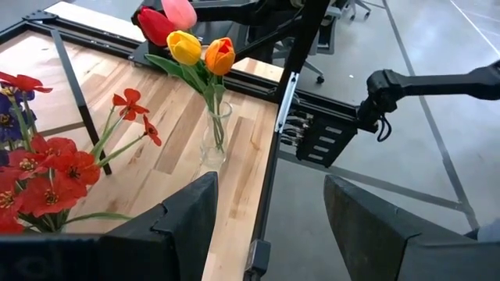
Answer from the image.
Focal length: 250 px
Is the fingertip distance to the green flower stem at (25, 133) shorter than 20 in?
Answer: Yep
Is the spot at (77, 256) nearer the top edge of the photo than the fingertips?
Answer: Nope
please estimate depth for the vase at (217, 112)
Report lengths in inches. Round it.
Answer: 17 in
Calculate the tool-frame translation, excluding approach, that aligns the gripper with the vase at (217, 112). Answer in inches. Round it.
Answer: 3 in to the left, then 2 in down
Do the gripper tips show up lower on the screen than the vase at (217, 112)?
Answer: Yep
